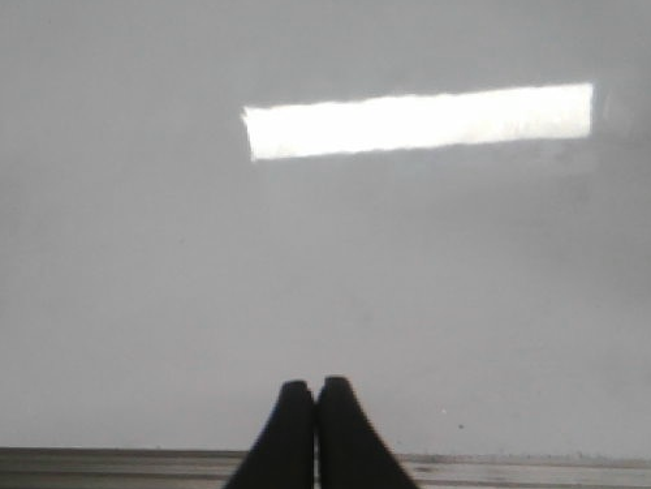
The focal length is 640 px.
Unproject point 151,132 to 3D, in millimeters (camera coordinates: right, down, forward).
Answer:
(-87, -56, 318)

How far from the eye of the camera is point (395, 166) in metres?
0.301

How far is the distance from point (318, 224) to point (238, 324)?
5.8cm

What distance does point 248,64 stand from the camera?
32.4 cm

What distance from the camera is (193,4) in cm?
33.7

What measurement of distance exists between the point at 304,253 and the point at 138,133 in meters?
0.105

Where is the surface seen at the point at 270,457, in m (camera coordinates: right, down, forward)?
(-0.007, 0.028, 0.085)

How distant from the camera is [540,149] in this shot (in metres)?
0.298

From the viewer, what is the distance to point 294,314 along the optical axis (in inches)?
11.18

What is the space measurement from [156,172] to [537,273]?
183 mm

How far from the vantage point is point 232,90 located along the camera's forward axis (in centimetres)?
32.1

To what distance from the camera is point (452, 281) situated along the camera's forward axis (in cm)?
28.2

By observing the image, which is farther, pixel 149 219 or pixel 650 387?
pixel 149 219

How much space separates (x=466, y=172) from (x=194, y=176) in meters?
0.129

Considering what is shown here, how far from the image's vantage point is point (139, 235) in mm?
301

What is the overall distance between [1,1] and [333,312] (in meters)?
0.249

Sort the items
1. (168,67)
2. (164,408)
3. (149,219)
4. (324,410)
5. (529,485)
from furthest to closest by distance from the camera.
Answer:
(168,67) > (149,219) > (164,408) > (529,485) > (324,410)

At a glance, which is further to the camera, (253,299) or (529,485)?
(253,299)

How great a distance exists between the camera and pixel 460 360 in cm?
27.2

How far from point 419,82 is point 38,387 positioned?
0.227 metres

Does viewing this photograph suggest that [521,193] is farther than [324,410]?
Yes

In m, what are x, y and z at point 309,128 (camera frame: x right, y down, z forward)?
(-0.008, -0.056, 0.311)

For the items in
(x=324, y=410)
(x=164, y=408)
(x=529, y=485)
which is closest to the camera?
(x=324, y=410)
